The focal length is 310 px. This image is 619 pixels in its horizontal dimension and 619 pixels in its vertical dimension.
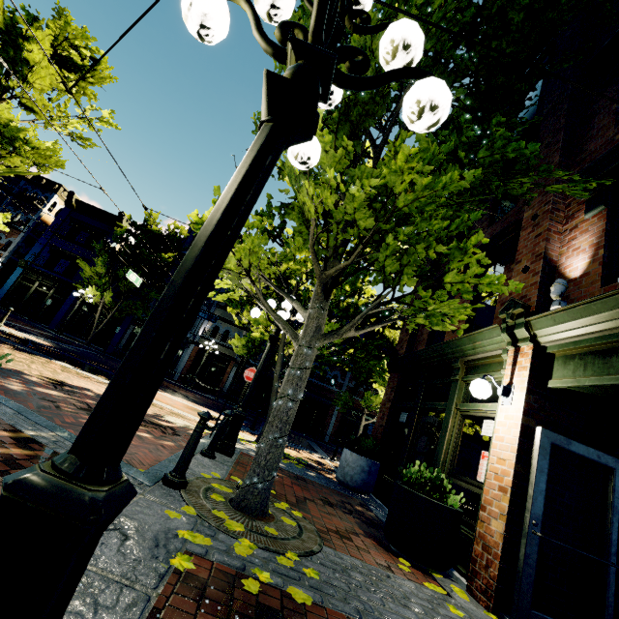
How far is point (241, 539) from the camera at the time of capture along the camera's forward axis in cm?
297

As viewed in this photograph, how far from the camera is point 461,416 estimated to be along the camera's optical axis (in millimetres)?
6102

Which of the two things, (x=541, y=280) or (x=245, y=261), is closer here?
(x=245, y=261)

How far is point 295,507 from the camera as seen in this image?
15.8 feet

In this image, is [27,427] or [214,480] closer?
[27,427]

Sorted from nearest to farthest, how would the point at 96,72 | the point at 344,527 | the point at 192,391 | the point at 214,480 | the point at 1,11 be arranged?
the point at 214,480 → the point at 344,527 → the point at 1,11 → the point at 96,72 → the point at 192,391

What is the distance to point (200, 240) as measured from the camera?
3.95 ft

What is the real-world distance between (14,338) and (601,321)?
661 inches

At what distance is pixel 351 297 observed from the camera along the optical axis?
32.3 feet

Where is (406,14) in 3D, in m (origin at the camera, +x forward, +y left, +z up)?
(2.89, -0.91, 2.76)

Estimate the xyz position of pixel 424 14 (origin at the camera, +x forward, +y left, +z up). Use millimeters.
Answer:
(4652, -1723, 4442)

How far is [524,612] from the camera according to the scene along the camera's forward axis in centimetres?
345

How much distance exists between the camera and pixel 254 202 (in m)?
1.34

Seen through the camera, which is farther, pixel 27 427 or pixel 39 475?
pixel 27 427

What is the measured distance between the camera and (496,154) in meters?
4.45

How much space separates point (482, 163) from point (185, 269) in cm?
489

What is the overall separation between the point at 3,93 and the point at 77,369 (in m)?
8.87

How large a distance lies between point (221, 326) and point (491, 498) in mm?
25078

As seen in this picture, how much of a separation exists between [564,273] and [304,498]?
570cm

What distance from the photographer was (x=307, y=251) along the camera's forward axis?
9.02 meters

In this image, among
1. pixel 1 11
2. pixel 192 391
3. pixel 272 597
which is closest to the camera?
pixel 272 597

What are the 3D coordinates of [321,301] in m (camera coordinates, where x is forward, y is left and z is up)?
(4.45, -0.17, 0.12)

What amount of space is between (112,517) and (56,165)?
51.7 ft
